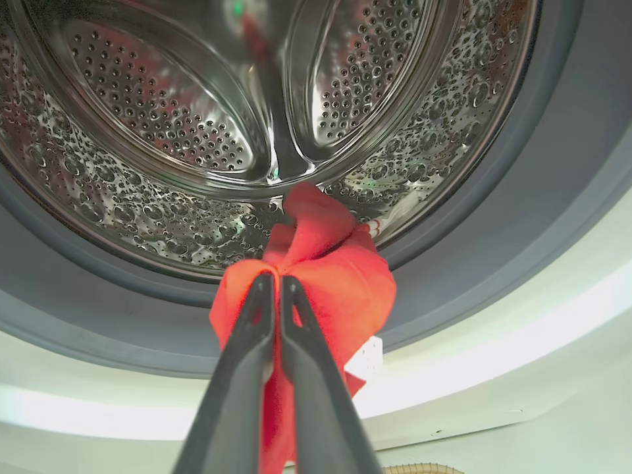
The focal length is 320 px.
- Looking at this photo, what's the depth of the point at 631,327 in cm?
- 25 cm
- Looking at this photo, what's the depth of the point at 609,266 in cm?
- 19 cm
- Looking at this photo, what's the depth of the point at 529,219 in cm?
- 17 cm
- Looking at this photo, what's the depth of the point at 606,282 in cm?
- 19 cm
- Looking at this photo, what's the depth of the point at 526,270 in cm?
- 19 cm
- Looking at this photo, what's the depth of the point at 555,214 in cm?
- 16 cm
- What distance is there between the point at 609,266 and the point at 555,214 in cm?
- 6 cm
